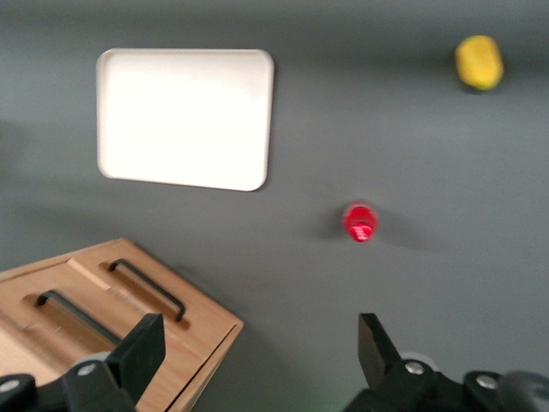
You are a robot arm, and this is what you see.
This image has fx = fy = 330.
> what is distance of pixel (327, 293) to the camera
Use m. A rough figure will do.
0.67 metres
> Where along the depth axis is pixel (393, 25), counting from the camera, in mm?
576 millimetres
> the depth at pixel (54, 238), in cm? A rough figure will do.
79 centimetres
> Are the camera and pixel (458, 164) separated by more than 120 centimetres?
no
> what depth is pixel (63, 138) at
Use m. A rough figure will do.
0.75 metres
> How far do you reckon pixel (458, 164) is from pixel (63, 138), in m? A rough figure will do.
0.83 metres
